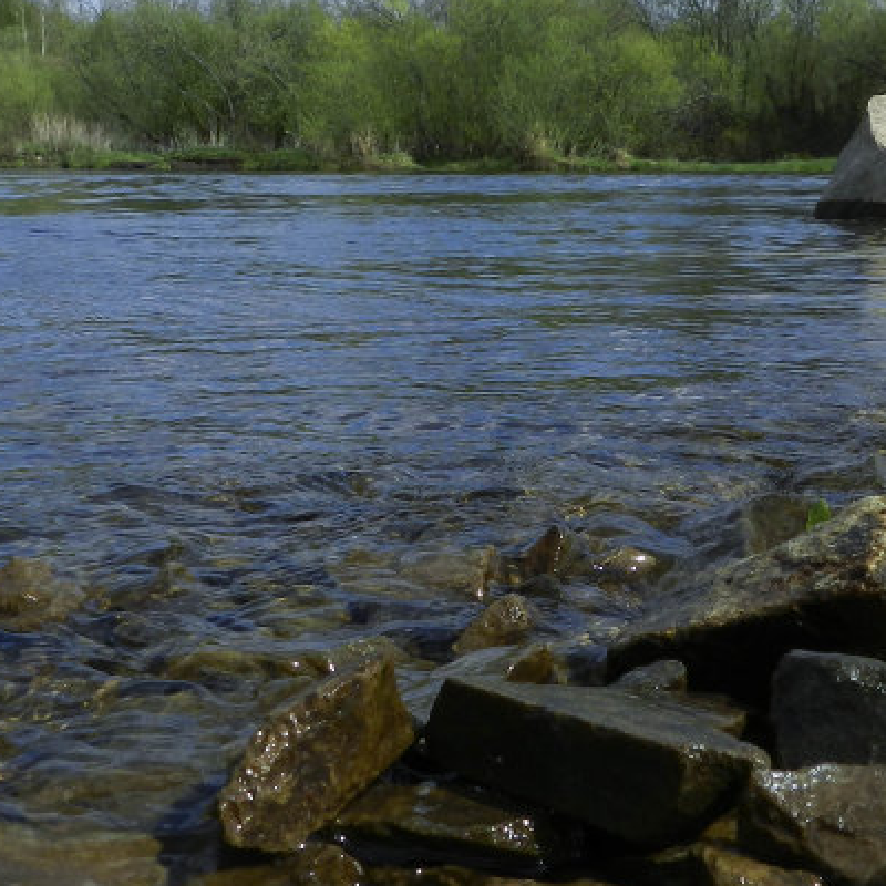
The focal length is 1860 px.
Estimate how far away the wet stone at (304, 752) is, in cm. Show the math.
Edges: (223, 838), (397, 675)
True span ~ 6.7 cm
Span in the image = sqrt((397 - 223)**2 + (838 - 675)**2) = 238 px
Depth = focal length * true span / span in the image = 1860 * 6.7 / 238 = 52.4 cm
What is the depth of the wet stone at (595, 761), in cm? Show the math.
Edges: (439, 690), (732, 801)
True span ~ 8.7 cm
Span in the image = sqrt((732 - 439)**2 + (801 - 690)**2) = 313 px
Depth = focal length * true span / span in the image = 1860 * 8.7 / 313 = 51.7 cm
